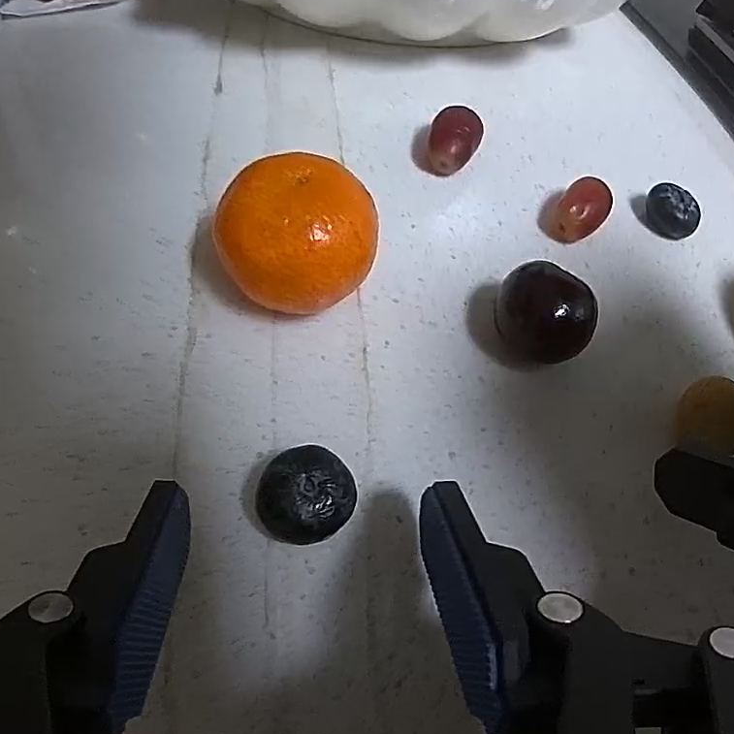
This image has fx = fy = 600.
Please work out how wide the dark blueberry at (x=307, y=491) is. around 23 millimetres
